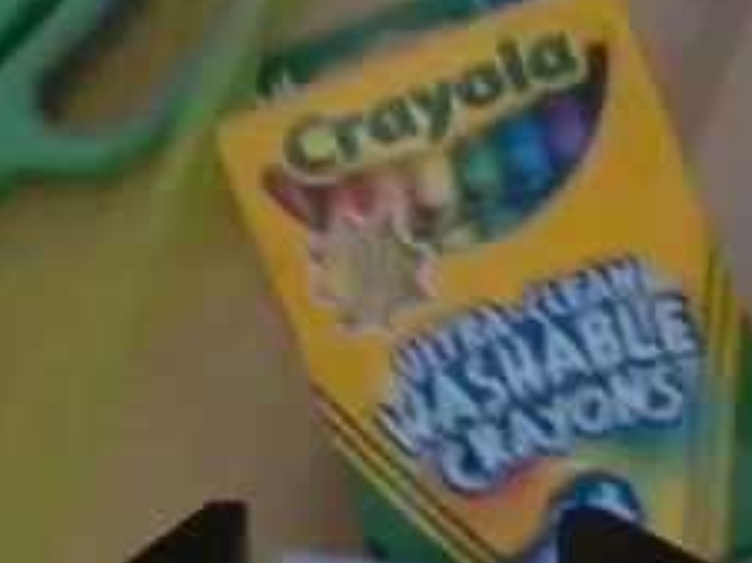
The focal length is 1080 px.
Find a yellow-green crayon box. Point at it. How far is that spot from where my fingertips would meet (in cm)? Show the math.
Where the fingertips would meet: pixel (416, 561), depth: about 11.0 cm
Yellow-green crayon box: pixel (544, 378), depth: about 17.7 cm
Forward = object depth - fingertip depth = 17.7 - 11.0 = 6.7 cm
Right of the fingertips: about 2.7 cm
Down from the fingertips: about -1.8 cm
Straight-line distance = sqrt(forward^2 + right^2 + down^2) = sqrt(6.7^2 + 2.7^2 + (-1.8)^2) = 7.4 cm
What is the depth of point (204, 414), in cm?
20.4
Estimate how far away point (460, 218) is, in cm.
17.9
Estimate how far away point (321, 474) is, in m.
0.202
